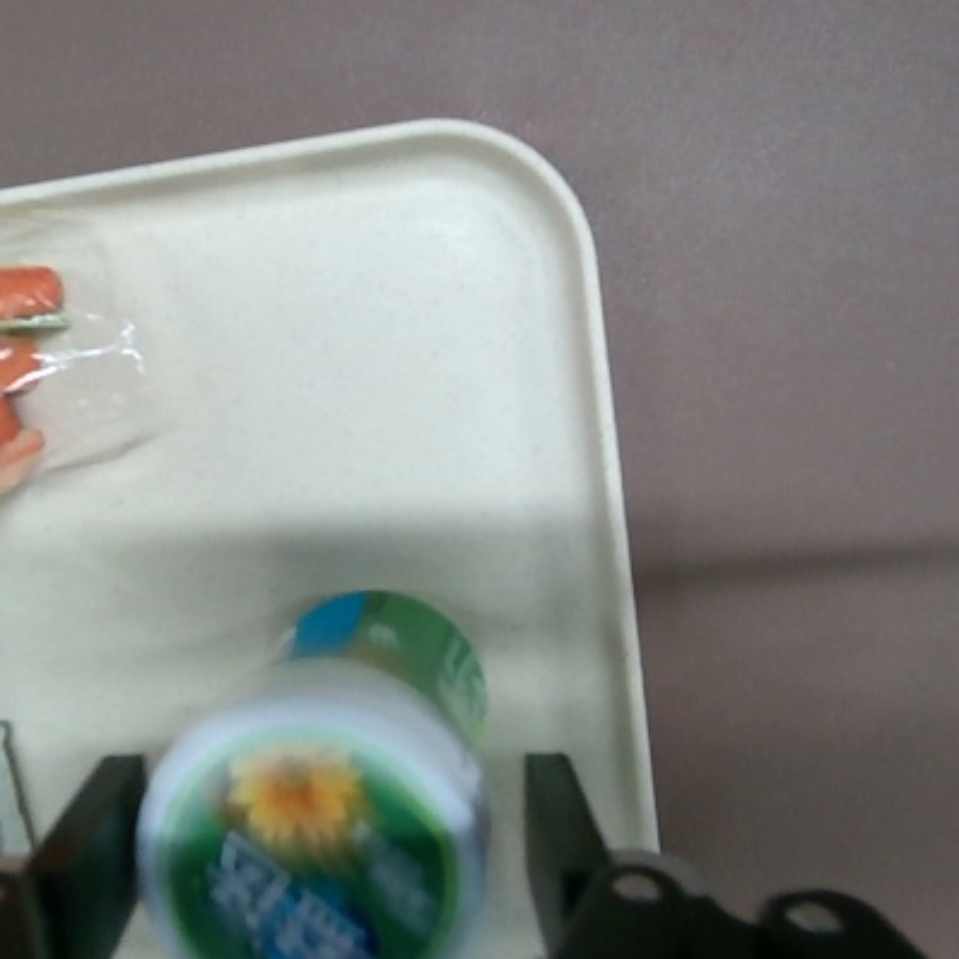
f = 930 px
- Which is in closer range of the fingertips, the green gum at (314, 875) or the cream tray at (345, 348)? Answer in a sentence.
- Between the cream tray at (345, 348) and the green gum at (314, 875), the end-of-arm tool is nearest to the green gum.
